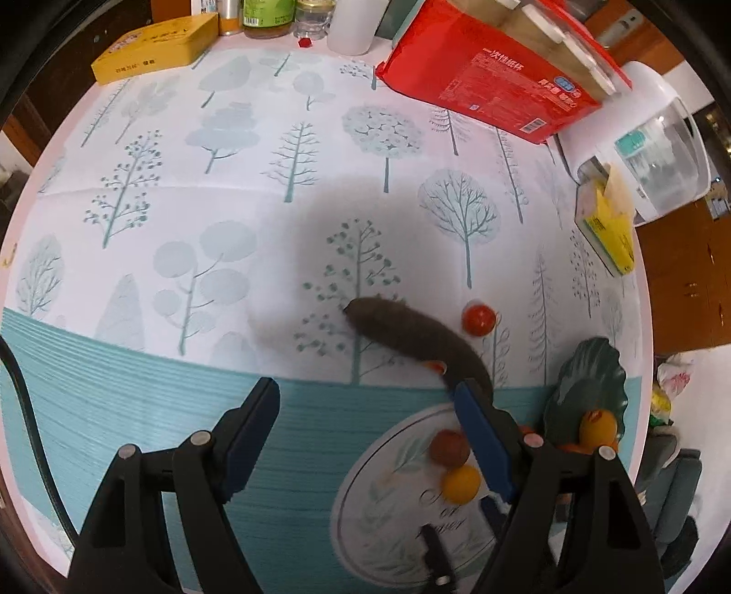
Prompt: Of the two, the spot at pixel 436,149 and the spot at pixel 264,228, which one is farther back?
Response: the spot at pixel 436,149

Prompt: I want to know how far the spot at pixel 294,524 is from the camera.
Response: 6.5 inches

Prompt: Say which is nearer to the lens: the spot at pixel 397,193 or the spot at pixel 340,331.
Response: the spot at pixel 340,331

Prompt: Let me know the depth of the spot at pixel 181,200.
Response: 7.2 inches

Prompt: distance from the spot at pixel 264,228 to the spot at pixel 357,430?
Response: 6.5 inches

